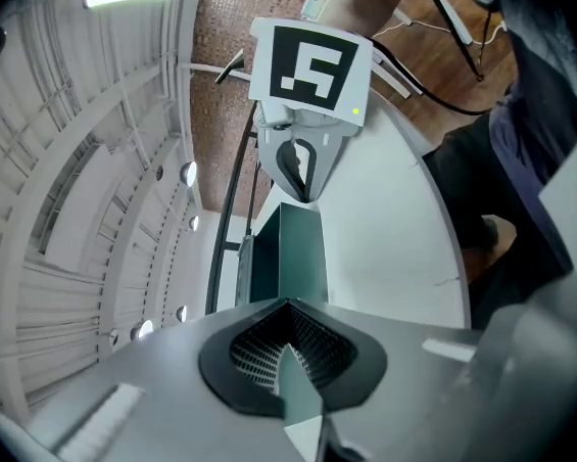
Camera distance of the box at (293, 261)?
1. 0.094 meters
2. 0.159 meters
2
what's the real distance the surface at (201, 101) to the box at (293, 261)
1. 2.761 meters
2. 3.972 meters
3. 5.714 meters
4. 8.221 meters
2
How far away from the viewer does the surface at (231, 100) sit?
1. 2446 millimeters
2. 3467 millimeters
1
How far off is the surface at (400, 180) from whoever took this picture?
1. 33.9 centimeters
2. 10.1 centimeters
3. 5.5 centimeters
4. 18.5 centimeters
2
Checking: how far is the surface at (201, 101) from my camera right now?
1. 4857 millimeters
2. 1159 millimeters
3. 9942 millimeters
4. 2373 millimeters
4
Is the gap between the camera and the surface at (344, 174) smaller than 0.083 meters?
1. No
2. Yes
1
